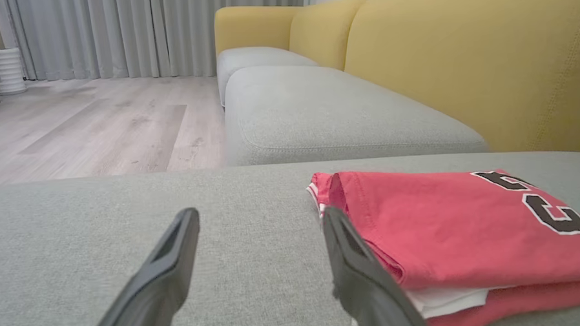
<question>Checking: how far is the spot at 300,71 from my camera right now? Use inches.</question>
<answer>51.0 in</answer>
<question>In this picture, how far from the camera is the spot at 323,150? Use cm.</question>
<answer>62.0 cm</answer>
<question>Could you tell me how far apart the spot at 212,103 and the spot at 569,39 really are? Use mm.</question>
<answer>1995 mm</answer>
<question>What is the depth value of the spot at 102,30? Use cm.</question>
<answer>311.4 cm</answer>
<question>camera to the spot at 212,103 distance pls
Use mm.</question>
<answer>2298 mm</answer>
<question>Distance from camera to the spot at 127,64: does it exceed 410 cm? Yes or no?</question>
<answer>no</answer>
